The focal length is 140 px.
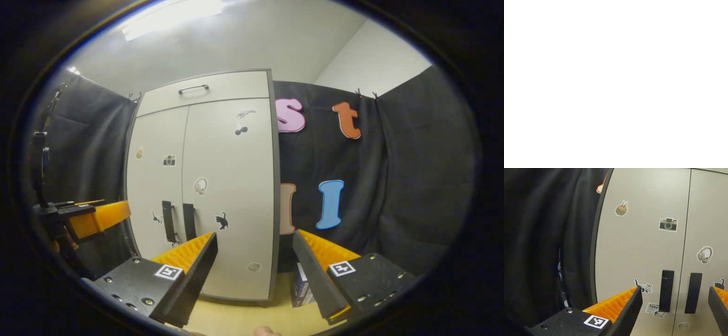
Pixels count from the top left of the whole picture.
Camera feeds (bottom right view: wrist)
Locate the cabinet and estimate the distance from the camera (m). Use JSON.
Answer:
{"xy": [678, 243], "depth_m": 0.312}

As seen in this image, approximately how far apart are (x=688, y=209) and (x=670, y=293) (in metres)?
0.262

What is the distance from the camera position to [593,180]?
77.7 cm

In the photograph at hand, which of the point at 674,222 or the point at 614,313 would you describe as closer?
the point at 614,313

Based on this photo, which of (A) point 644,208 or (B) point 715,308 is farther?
(A) point 644,208

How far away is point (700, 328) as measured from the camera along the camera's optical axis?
31.4cm

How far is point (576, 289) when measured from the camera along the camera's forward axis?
0.874 metres

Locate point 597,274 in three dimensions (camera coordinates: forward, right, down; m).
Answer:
(0.416, -0.060, 0.078)

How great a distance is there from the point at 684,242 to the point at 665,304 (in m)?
0.205

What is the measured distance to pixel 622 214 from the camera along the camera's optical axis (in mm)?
367

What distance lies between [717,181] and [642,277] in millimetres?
379

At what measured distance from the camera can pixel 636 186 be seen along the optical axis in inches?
13.69

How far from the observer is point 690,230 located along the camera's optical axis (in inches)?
11.70

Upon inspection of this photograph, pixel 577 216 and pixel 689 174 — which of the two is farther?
pixel 577 216

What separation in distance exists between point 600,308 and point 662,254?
258 mm

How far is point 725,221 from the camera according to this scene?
10.04 inches

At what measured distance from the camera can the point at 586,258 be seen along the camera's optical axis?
857mm

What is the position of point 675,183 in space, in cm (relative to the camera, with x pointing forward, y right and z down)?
(30.2, 15.0, -21.3)
